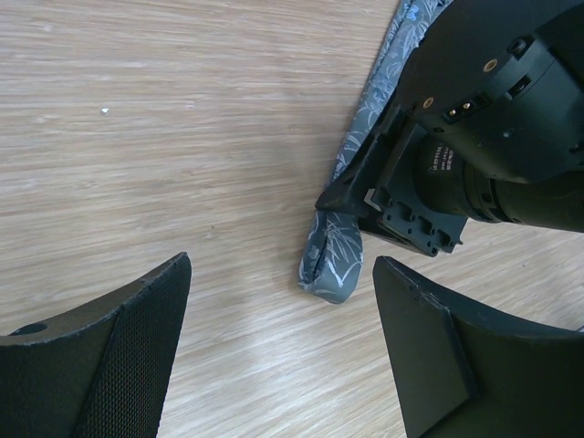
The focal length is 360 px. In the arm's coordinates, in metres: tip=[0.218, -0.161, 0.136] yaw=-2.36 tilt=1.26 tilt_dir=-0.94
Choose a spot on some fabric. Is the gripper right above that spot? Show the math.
Fabric: pixel (331, 262)
Going straight down, the gripper lands at: (212, 300)
Error right in the image ≈ 0.076 m
Error up in the image ≈ 0.026 m
Image right, in the arm's axes = (cos(yaw), sin(yaw)) = (cos(-2.36), sin(-2.36)) = (-0.710, -0.704)
Image up, in the arm's axes = (-sin(yaw), cos(yaw)) = (0.704, -0.710)
Move = error right × image right + error up × image up = 0.076 × (-0.710, -0.704) + 0.026 × (0.704, -0.710) = (-0.036, -0.072) m
Goal = tip + move = (0.218, -0.161) + (-0.036, -0.072) = (0.182, -0.233) m
Length of the move = √((-0.036)² + (-0.072)²) = 0.080 m
Lined up (within 0.02 m)? 0.080 ≥ 0.02, so no
